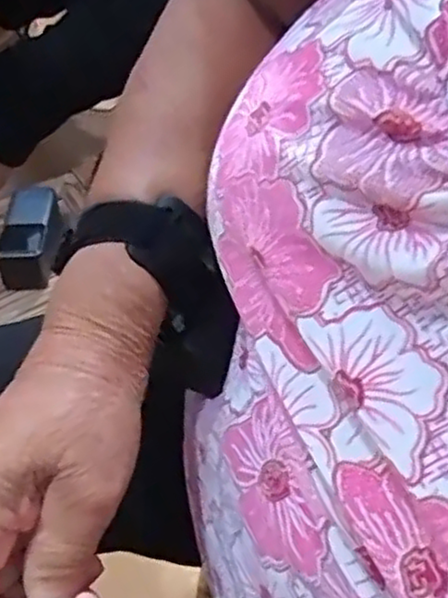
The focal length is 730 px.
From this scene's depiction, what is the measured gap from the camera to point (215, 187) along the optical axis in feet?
0.838

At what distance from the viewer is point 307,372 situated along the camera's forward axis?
0.744 feet

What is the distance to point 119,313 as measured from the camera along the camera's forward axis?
0.289m

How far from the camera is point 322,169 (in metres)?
0.205

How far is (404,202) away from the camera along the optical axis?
0.617ft

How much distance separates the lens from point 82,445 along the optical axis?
263 mm

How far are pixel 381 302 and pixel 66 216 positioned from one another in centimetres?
75.9

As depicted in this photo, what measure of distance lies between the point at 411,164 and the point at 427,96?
0.70 inches

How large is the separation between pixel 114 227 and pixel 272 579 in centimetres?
15.2

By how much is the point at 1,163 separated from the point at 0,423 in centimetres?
86.3

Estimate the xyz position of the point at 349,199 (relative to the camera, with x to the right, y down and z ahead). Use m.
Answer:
(0.033, -0.027, 0.202)

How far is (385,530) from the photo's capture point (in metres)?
0.203

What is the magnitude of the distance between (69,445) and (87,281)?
0.234ft

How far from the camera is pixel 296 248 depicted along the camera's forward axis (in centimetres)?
22.0

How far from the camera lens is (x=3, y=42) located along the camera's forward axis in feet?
4.802

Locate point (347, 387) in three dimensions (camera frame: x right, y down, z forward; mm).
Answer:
(33, 24, 202)

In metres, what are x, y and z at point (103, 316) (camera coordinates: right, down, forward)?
(-0.048, 0.007, 0.287)
